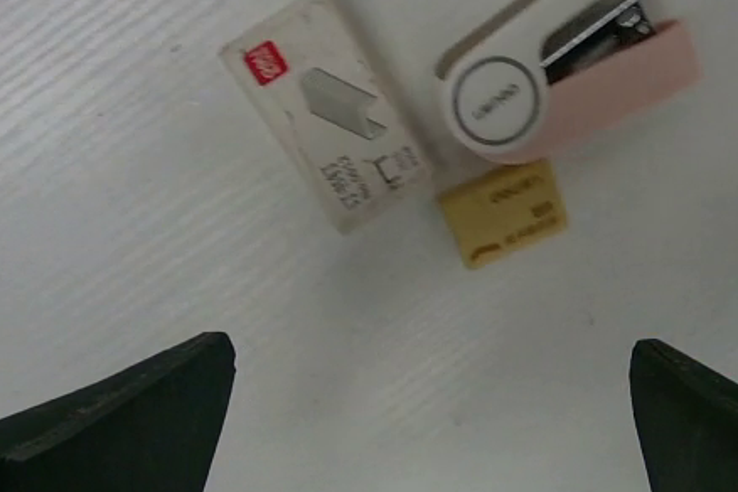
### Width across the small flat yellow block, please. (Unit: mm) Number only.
32

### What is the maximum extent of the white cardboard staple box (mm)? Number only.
52

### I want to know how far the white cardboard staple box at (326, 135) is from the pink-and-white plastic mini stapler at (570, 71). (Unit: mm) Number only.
62

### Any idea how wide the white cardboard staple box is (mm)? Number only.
29

